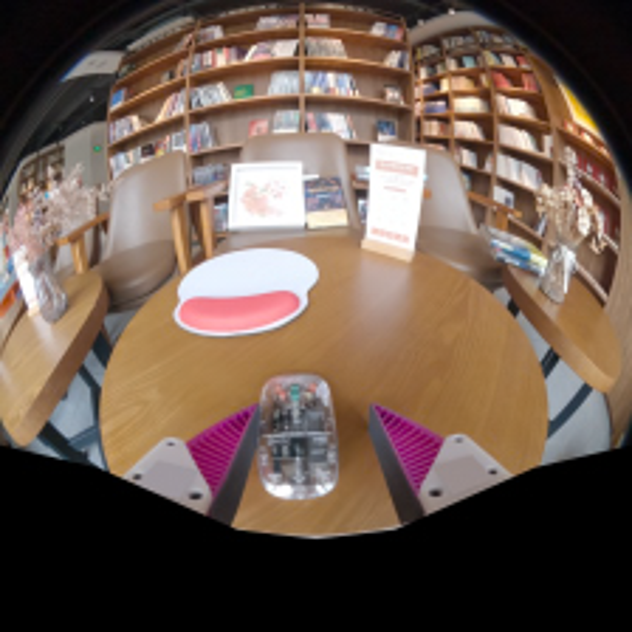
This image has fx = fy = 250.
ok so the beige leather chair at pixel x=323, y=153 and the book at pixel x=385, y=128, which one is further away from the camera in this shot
book
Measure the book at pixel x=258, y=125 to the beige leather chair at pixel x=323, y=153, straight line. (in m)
1.219
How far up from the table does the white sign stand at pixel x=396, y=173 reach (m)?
0.207
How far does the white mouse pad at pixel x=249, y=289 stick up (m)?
0.020
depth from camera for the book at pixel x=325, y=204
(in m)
0.893
